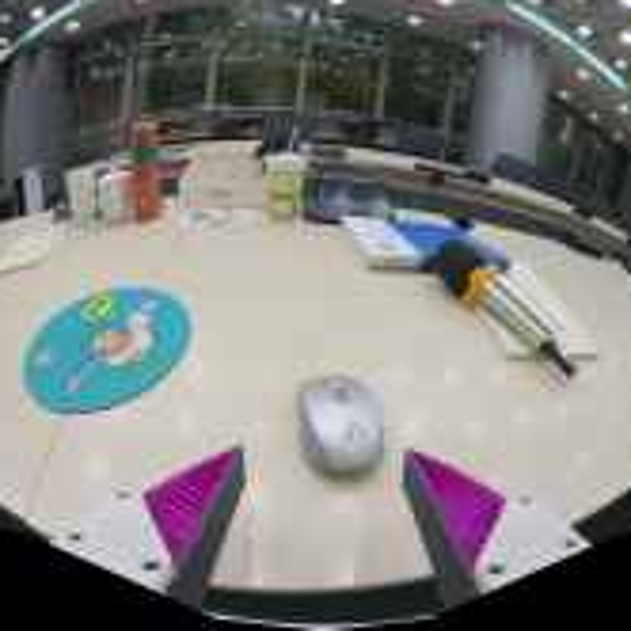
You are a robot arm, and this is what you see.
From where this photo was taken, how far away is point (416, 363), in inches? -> Around 13.4 in
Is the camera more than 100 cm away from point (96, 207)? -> Nope
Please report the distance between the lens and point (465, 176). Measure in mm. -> Around 1712 mm
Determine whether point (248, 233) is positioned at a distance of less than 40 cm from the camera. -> Nope
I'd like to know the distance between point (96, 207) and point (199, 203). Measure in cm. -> Around 27.0 cm
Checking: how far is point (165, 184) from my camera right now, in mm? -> Around 2493 mm
